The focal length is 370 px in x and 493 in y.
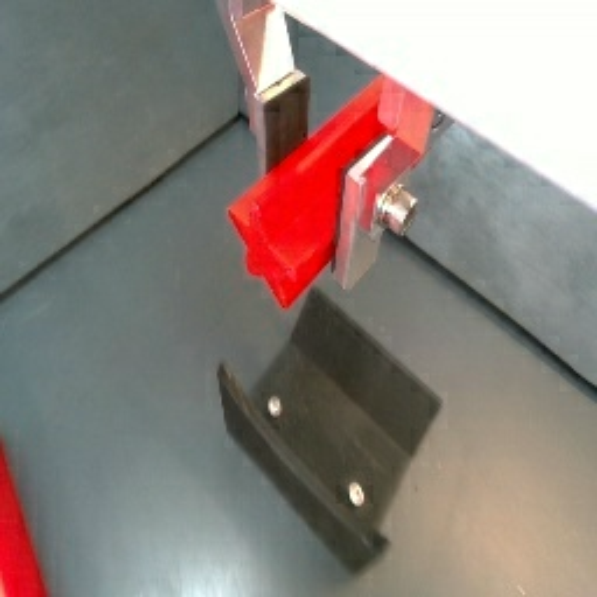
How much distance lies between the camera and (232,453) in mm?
273

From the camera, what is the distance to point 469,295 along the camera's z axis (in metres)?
0.356

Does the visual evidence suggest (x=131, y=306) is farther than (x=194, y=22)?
No

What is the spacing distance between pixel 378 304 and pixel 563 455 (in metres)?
0.171

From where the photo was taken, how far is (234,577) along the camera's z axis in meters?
0.237

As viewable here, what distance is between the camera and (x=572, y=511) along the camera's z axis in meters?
0.270

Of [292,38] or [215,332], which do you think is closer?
[215,332]

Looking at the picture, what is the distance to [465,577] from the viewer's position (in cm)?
24.6

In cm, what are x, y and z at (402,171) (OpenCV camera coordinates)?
(3.3, -2.9, 10.9)

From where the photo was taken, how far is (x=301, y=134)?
5.71 inches

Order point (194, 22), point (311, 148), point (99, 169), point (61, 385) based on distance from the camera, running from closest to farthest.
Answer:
point (311, 148) < point (61, 385) < point (99, 169) < point (194, 22)

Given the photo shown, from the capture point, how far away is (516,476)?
0.279 m

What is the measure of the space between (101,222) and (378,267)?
0.921 ft

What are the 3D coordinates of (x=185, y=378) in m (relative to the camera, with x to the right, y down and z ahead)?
(-0.086, 0.048, 0.298)

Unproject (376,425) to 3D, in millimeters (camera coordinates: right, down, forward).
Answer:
(66, 72, 283)

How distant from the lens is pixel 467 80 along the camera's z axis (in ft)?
0.220

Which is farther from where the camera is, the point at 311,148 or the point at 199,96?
the point at 199,96

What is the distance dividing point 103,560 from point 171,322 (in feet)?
0.465

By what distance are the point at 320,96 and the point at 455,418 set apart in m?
0.286

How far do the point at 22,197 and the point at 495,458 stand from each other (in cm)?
43.1

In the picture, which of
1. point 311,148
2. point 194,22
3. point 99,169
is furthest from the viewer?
point 194,22

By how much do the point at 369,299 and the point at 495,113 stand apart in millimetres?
283

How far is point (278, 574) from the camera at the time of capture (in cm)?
24.0
